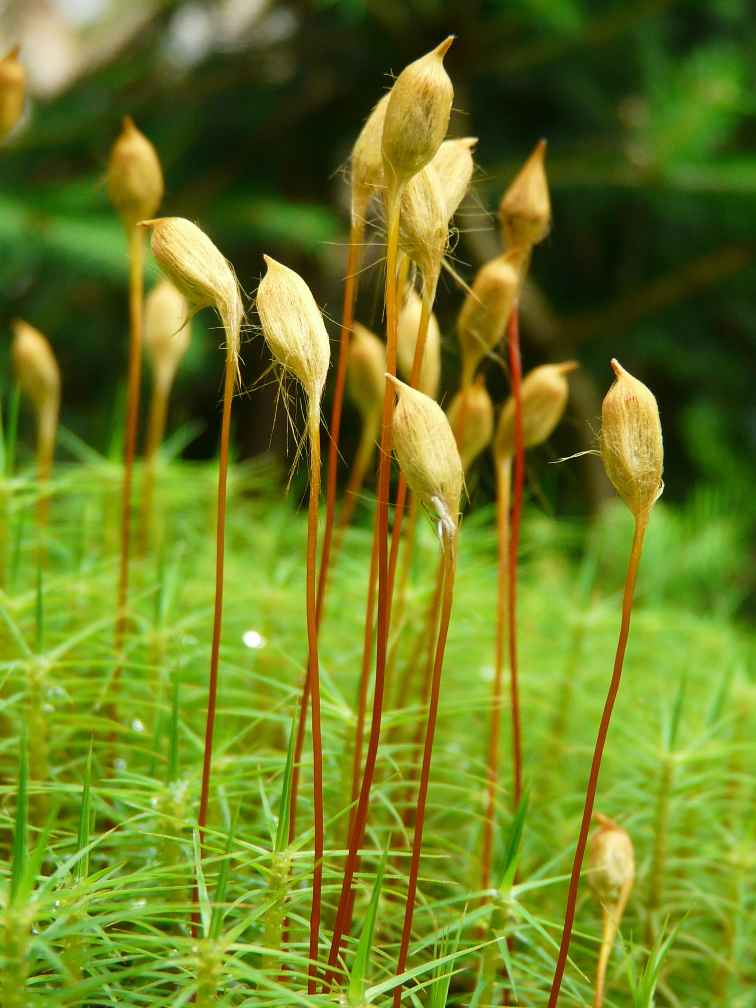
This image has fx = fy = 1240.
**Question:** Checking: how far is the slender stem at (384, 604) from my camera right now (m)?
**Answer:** approx. 0.062 metres

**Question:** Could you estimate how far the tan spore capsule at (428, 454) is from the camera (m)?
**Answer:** approx. 0.057 metres

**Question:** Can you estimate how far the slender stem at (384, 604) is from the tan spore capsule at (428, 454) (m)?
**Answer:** approx. 0.009 metres

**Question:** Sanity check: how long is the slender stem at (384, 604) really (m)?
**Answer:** approx. 0.039 metres

